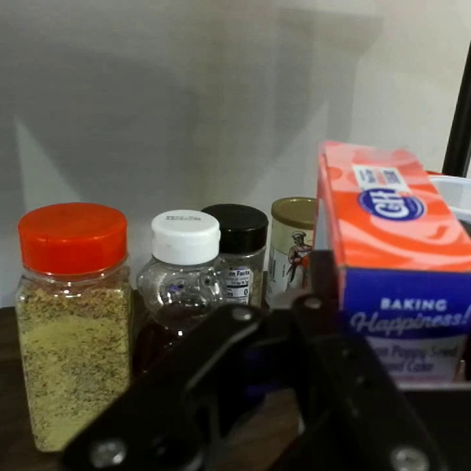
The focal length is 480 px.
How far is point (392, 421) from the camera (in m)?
0.07
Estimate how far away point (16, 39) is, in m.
0.46
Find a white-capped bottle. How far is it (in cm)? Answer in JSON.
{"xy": [186, 274], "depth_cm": 27.3}
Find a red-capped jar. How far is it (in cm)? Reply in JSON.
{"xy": [72, 328], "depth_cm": 25.8}
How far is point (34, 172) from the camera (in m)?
0.51
